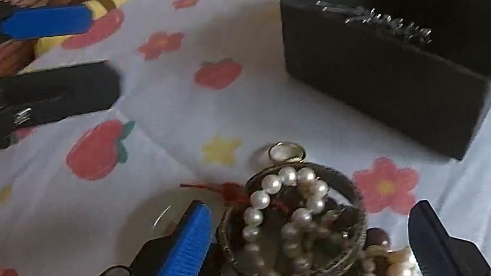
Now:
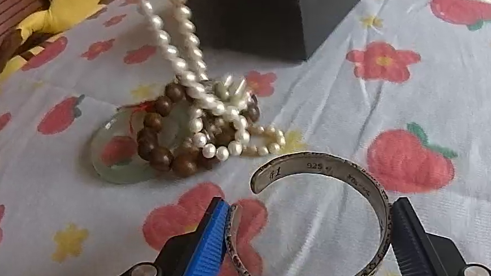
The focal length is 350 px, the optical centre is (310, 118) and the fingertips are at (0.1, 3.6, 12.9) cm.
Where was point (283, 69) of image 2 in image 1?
[427, 167]
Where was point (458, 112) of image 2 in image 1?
out of view
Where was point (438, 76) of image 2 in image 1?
out of view
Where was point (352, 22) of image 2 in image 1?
out of view
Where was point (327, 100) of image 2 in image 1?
[484, 242]
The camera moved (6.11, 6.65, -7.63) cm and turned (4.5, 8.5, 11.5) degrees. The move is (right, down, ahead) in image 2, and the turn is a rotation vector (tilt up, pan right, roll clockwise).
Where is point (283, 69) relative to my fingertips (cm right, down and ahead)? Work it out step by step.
Same point in image 1: (427, 167)
Lens distortion: small
Without the rotation = (427, 167) rotated by (-4.5, -8.5, -11.5) degrees = (383, 174)
Shift in y = 174 - 69 = 105 px
Pixels from centre = 174 - 118 = 56 px
Depth = (focal length * move down - pixels from centre * move ahead) / shift = (350 * 6.65 - 56 * (-7.63)) / 105 = (2327.5 - (-427.28)) / 105 = 2754.78 / 105 = 26.2 cm
Right of the camera = (x - centre x) * depth / focal length = (283 - 310) * 26.2 / 350 = -2.0 cm
Down from the camera = (y - centre y) * depth / focal length = (69 - 118) * 26.2 / 350 = -3.7 cm
From the fingertips = (right, down, depth) - fingertips = (-2.0, -3.7, 26.2) - (0.1, 3.6, 12.9) = (-2.1, -7.3, 13.3) cm
Between the fingers? no
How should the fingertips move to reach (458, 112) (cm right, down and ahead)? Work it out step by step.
Same point in image 1: out of view, so can't triangulate
Estimated depth ~ 20.7 cm
Right of the camera ~ 9.4 cm
Down from the camera ~ -0.4 cm
From the fingertips = (right, down, depth) - fingertips = (9.4, -0.4, 20.7) - (0.1, 3.6, 12.9) = (9.3, -4.0, 7.8) cm
Between the fingers? no
